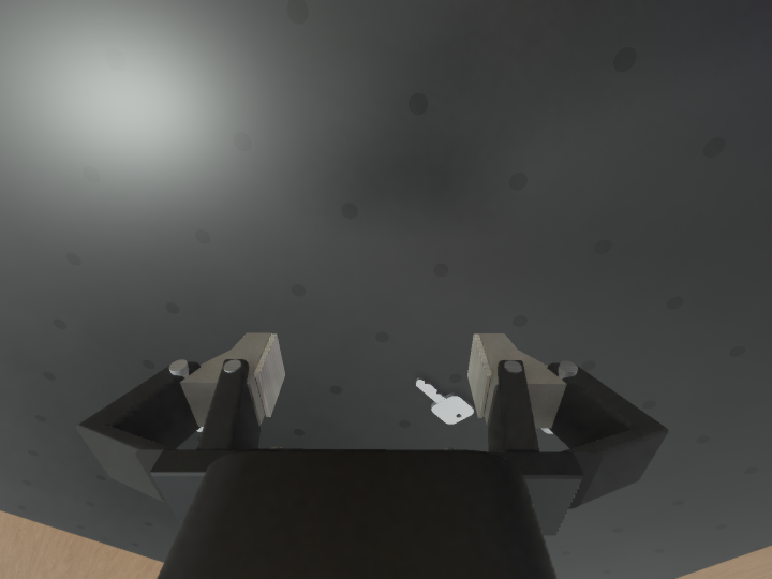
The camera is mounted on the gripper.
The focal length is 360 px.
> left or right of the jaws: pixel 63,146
left
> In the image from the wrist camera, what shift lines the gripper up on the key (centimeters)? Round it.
4 to the right and 11 down
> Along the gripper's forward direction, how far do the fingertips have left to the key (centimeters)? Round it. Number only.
8
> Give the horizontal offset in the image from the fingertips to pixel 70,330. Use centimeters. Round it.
21 to the left
